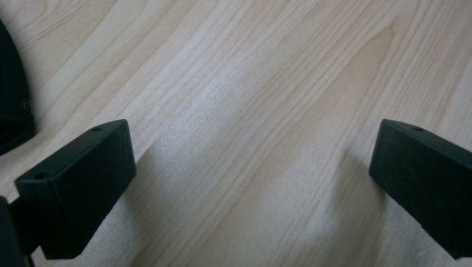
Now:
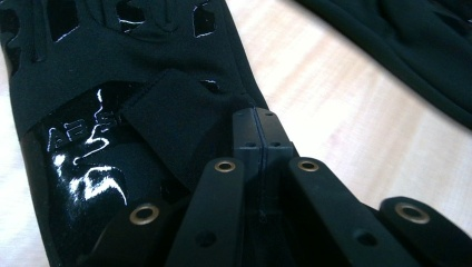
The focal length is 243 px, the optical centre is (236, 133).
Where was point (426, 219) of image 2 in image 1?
on the gripper
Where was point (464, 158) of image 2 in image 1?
out of view
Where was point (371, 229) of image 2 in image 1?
on the gripper
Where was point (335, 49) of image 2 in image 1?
out of view
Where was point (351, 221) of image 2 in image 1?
on the gripper
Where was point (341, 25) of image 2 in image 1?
out of view
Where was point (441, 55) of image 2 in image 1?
out of view
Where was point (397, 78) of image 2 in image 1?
out of view
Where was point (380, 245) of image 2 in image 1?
on the gripper
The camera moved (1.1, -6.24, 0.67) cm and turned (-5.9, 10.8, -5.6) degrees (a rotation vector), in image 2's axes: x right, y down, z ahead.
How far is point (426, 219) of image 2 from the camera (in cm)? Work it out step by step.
In image 1: it moves with the camera, so can't triangulate
Depth by eye ~ 5.6 cm
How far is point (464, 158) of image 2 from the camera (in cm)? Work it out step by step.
In image 1: out of view, so can't triangulate
Depth by eye ~ 14.3 cm
